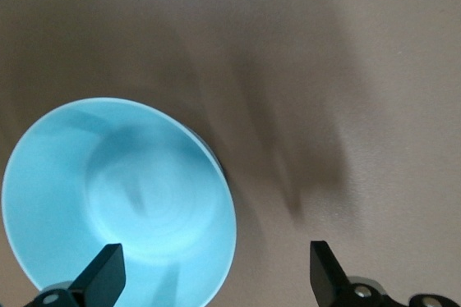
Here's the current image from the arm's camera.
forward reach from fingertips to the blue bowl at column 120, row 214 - 3.1cm
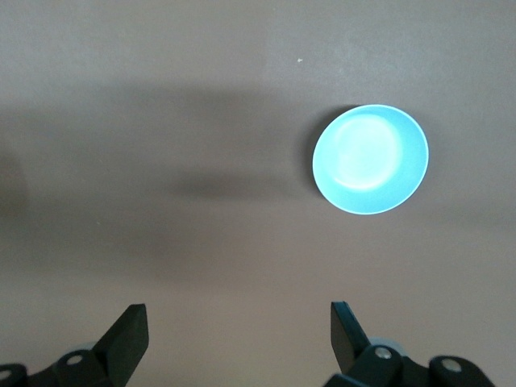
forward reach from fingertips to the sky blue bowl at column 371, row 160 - 20.8cm
